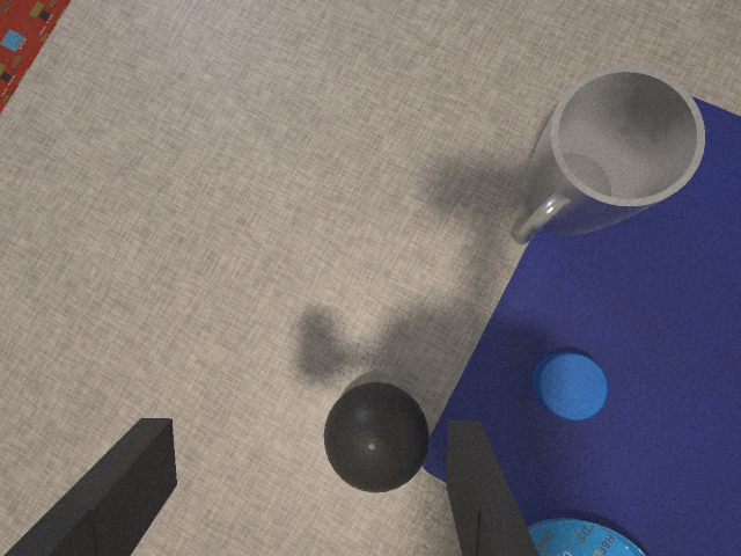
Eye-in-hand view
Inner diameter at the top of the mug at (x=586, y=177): 6.9 centimetres
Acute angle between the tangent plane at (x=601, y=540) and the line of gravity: 90°
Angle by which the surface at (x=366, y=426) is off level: 21°
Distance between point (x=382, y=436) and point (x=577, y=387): 13.1 centimetres
